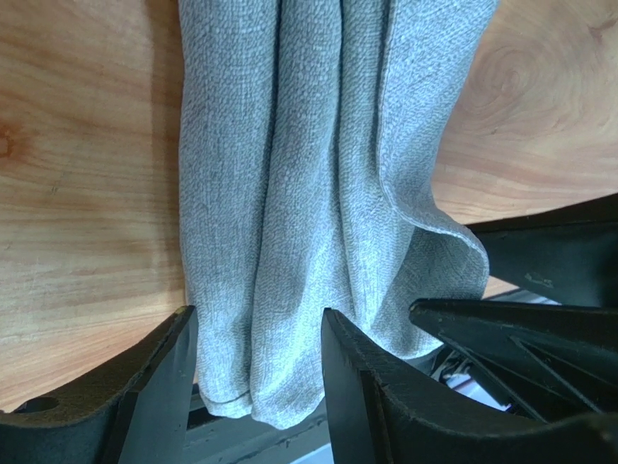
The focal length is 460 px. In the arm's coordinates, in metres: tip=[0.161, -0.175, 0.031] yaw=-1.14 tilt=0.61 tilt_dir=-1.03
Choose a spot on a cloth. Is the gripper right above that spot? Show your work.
Cloth: pixel (325, 78)
Where the gripper would land: (251, 309)
Offset right in the picture: about 0.022 m
Offset up in the picture: about 0.071 m
Picture right, in the arm's axes = (cos(yaw), sin(yaw)) = (cos(-1.14), sin(-1.14)) = (0.418, -0.909)
Picture up, in the arm's axes = (-sin(yaw), cos(yaw)) = (0.909, 0.418)
Move = offset right * picture right + offset up * picture up = 0.022 * (0.418, -0.909) + 0.071 * (0.909, 0.418) = (0.074, 0.010) m
Goal = tip + move = (0.161, -0.175) + (0.074, 0.010) = (0.235, -0.165) m
Length of the move = sqrt(0.074^2 + 0.010^2) = 0.075 m
Lined up (within 0.02 m)? 0.075 >= 0.02, so no
